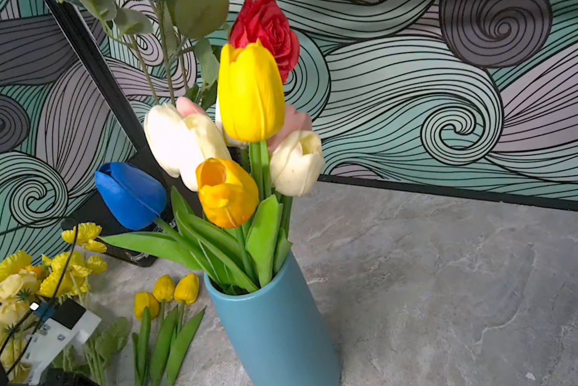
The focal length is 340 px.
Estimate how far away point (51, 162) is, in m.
0.675
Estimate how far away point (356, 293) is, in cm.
48.9
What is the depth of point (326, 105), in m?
0.613
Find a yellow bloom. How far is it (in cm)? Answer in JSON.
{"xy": [19, 259], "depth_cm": 54.4}
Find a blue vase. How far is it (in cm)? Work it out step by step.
Position in the image: (277, 331)
Edge pixels: (238, 356), (321, 317)
Apparent size = √((321 − 238)² + (356 − 317)²) = 92 px
Physical size ≈ 8.4 cm
Depth = focal length × physical size ÷ apparent size = 340 × 8.4 ÷ 92 = 31.0 cm
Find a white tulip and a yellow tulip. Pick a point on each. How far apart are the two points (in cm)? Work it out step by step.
White tulip: pixel (297, 157), depth ≈ 19.5 cm
Yellow tulip: pixel (249, 81), depth ≈ 16.0 cm
Difference across the image ≈ 3.5 cm
Depth difference = 19.5 − 16.0 = 3.5 cm
Straight-line distance = √(difference across the image² + depth difference²) = √(3.5² + 3.5²) = 4.9 cm
